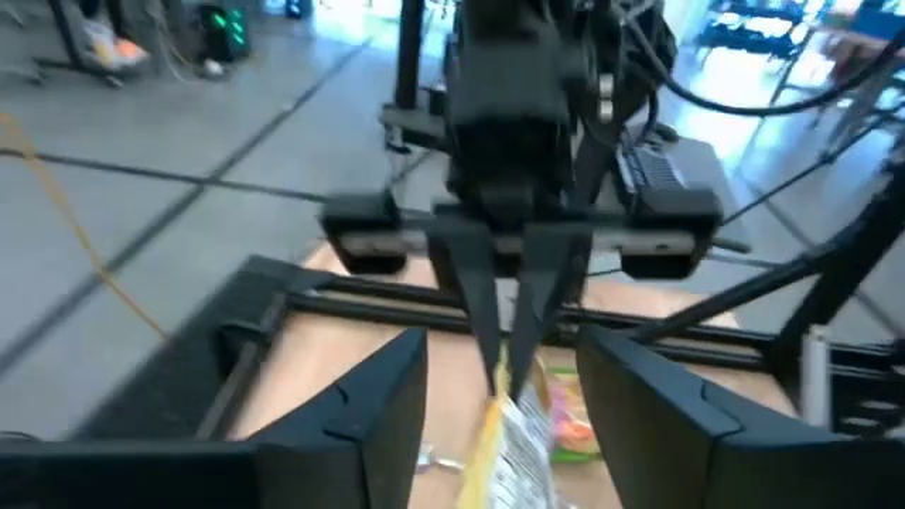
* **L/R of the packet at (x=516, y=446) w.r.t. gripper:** Right.
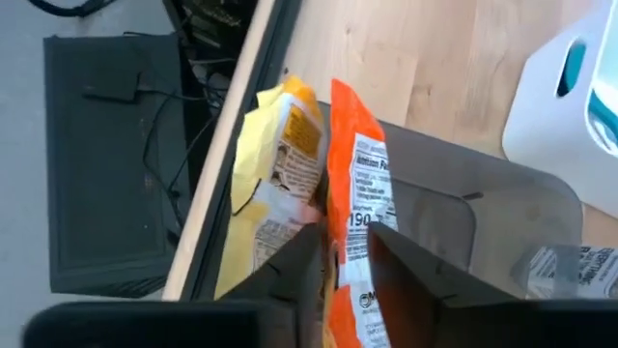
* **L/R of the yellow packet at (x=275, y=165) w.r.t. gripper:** Left.
